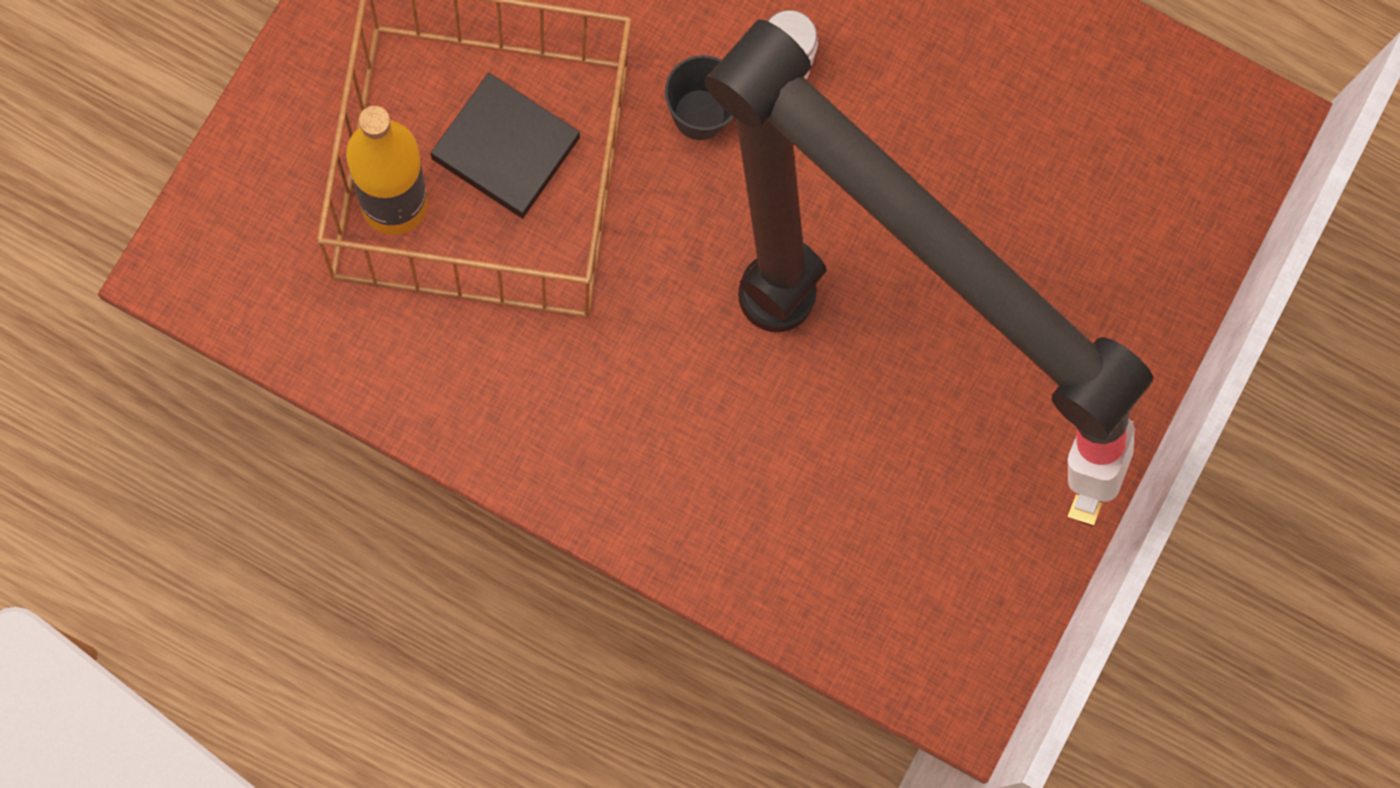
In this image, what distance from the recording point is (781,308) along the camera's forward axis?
2.62m

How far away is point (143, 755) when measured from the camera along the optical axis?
2.94 m

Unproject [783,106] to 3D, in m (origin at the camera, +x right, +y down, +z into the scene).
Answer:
(0.074, -0.256, 2.148)

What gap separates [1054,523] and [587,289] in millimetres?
589

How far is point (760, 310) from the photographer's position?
2699 mm

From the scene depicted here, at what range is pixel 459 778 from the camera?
3.41 metres

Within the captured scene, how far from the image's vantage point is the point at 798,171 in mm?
2771

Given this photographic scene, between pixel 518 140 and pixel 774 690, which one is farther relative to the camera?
pixel 774 690

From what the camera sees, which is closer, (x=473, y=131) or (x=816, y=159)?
(x=816, y=159)

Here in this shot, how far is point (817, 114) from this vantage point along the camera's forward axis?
7.067 ft

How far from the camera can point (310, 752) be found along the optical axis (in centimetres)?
340.7

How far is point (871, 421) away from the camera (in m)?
2.72

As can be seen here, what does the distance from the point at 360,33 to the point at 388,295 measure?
0.964ft

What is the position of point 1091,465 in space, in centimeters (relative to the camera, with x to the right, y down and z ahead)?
(38.4, 7.0, 236.8)

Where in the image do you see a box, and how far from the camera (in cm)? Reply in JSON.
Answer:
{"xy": [505, 145], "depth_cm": 272.9}

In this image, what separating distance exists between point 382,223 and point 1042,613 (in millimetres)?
853

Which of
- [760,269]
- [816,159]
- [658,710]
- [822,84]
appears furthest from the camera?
[658,710]

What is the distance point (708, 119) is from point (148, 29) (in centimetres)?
120.1
